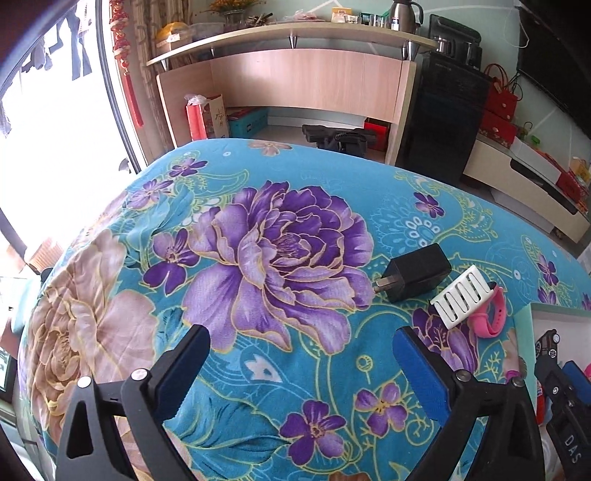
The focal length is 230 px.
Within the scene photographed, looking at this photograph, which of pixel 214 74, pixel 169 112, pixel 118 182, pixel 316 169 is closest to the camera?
pixel 316 169

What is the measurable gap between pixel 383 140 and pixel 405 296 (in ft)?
4.039

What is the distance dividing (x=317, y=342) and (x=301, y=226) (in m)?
0.123

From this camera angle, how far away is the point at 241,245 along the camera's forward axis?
219 mm

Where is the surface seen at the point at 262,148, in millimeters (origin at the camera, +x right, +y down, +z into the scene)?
(-62, -186, 342)

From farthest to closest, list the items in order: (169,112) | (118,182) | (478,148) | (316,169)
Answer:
(118,182)
(169,112)
(478,148)
(316,169)

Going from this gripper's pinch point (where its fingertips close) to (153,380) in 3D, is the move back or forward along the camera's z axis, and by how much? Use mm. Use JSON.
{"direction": "back", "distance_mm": 68}

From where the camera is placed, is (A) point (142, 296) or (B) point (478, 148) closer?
(A) point (142, 296)

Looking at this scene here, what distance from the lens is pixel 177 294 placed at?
187 millimetres

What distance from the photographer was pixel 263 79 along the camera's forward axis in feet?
3.432

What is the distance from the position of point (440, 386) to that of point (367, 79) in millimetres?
1334

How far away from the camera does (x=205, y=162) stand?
1.064 ft

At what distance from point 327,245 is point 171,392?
0.185 meters

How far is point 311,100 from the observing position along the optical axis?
42.86 inches

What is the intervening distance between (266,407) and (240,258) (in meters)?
0.133

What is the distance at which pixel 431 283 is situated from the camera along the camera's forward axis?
0.168 meters

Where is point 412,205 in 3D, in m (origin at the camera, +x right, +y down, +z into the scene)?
(0.141, -0.069, 0.252)

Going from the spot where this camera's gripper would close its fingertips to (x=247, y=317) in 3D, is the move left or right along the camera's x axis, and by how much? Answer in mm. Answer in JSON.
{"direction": "left", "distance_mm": 42}

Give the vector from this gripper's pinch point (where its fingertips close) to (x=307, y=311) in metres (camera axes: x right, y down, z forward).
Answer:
(0.006, 0.006, 0.048)

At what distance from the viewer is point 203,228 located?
231 millimetres

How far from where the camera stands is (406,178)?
0.285 metres

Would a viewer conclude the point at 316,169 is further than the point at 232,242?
Yes

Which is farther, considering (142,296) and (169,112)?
(169,112)

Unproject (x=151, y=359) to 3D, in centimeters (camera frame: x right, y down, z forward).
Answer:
(-12.4, 8.2, 14.6)

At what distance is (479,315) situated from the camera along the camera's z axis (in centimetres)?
14.4

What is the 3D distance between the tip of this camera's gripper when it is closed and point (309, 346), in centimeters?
4.4

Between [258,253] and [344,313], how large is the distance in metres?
0.097
